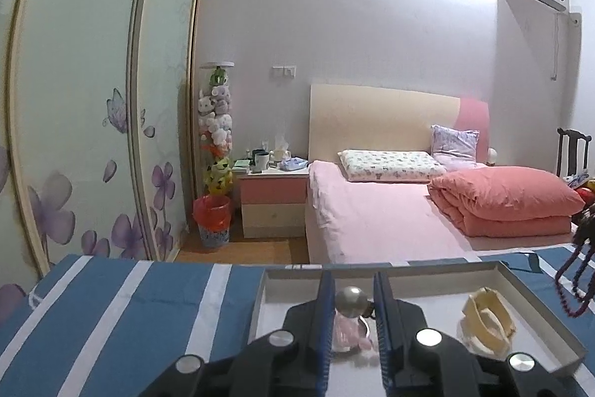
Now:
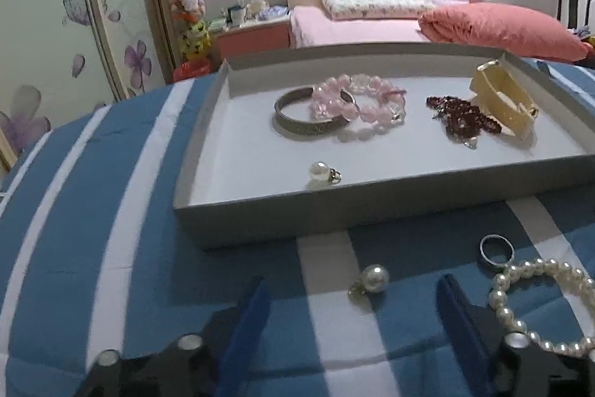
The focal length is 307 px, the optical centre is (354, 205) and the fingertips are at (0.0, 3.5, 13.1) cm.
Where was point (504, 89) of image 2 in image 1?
[491, 308]
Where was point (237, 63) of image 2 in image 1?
[272, 272]
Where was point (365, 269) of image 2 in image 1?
out of view
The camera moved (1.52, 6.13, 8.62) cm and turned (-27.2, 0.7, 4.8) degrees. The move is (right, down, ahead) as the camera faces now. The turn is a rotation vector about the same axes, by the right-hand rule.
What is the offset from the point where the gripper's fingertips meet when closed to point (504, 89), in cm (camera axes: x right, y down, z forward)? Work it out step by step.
Match in image 1: (491, 308)
Lens distortion: too large to triangulate
Depth by eye ≈ 26.6 cm
Right of the camera ≈ 15.1 cm
Down from the camera ≈ -11.7 cm
From the fingertips = (right, down, depth) - fingertips = (15.1, -11.7, 26.6) - (0.0, 3.5, 13.1) = (15.1, -15.2, 13.5) cm
Is that point where the fingertips would close? no
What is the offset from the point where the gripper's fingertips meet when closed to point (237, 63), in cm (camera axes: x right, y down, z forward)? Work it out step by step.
Match in image 1: (272, 272)
Lens distortion: too large to triangulate
Depth by eye ≈ 26.7 cm
Right of the camera ≈ -11.7 cm
Down from the camera ≈ -14.2 cm
From the fingertips = (right, down, depth) - fingertips = (-11.7, -14.2, 26.7) - (0.0, 3.5, 13.1) = (-11.7, -17.7, 13.6) cm
Is that point where the fingertips would close? no
